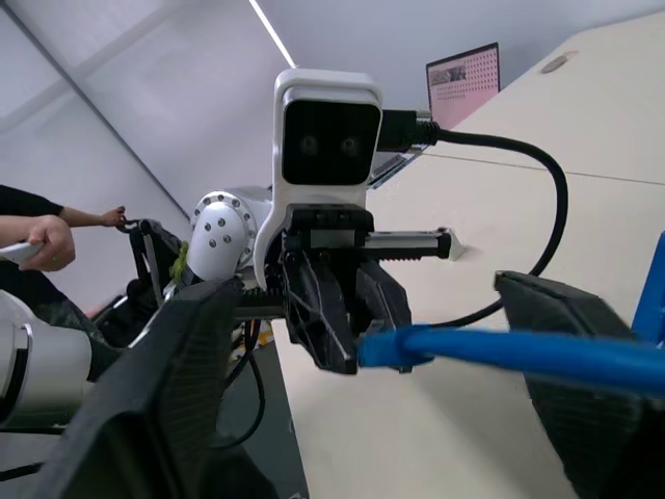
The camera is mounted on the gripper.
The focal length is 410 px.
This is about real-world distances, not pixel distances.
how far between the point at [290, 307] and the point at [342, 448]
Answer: 0.194 m
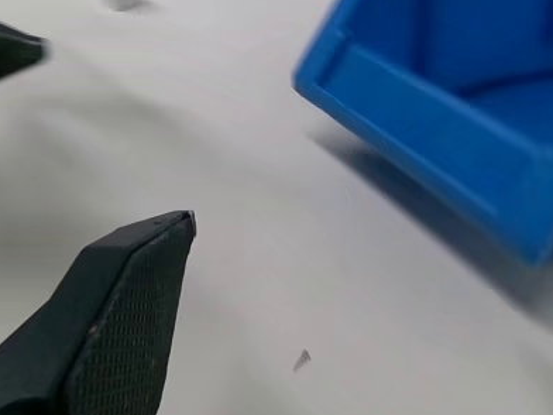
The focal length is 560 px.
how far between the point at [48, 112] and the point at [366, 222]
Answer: 0.158 m
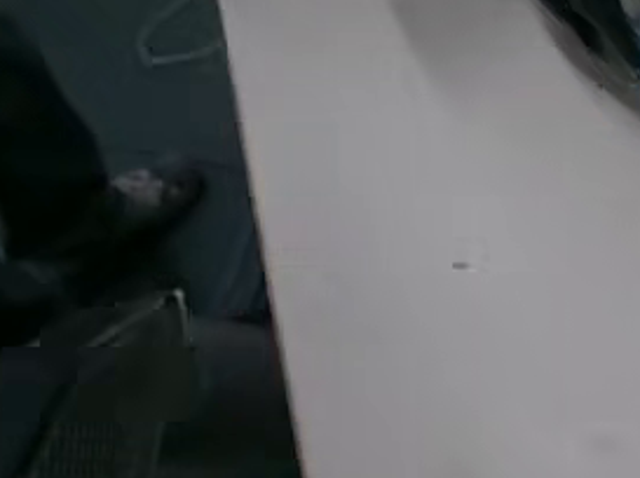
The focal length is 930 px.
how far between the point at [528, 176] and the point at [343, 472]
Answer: 0.081 m
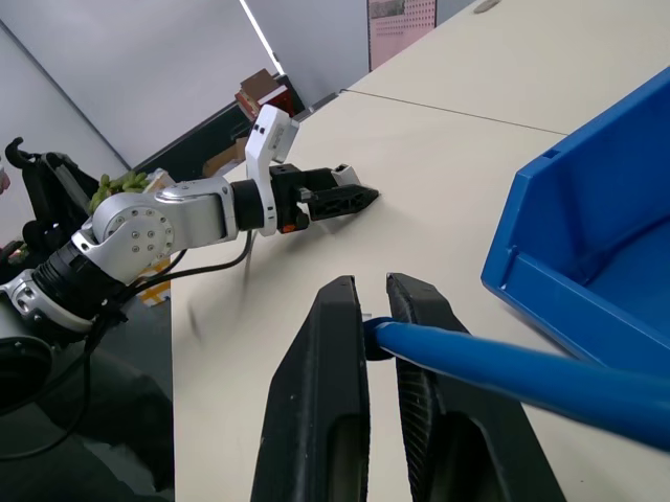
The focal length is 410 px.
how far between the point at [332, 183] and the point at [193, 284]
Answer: 0.187 m
